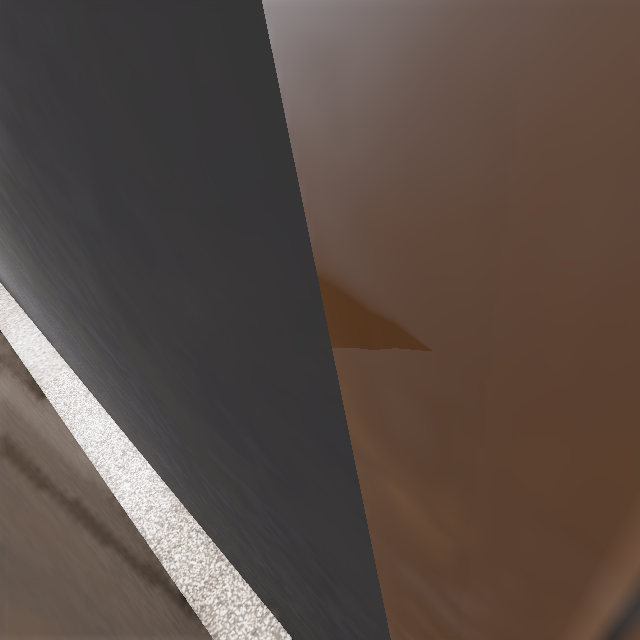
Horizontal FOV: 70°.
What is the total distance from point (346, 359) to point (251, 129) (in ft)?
0.175

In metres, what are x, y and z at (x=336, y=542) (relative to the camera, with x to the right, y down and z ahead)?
(0.008, 0.106, 0.218)

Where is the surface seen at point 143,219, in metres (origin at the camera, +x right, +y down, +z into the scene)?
(-0.060, -0.034, 0.157)

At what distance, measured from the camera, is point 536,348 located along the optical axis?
64 millimetres

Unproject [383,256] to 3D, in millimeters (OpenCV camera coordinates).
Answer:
(11, -11, 77)

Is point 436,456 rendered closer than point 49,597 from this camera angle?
Yes

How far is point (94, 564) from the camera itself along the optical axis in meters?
0.530

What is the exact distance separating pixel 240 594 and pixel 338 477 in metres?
1.290

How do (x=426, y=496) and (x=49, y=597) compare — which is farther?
(x=49, y=597)

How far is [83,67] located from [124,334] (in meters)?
0.240

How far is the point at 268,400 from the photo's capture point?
0.170m

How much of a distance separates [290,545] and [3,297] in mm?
2971

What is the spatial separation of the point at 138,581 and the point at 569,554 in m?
0.816

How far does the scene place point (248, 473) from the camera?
28.6 centimetres

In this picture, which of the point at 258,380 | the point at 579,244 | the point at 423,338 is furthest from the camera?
the point at 258,380

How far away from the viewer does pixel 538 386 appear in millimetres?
68

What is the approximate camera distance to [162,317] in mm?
218

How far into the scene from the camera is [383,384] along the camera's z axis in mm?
101

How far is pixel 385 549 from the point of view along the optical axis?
0.168 m

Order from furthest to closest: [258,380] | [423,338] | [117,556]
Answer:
[117,556], [258,380], [423,338]

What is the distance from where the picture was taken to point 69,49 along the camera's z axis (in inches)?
4.82

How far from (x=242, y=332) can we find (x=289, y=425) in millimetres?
42

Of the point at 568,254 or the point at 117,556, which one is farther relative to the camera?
the point at 117,556
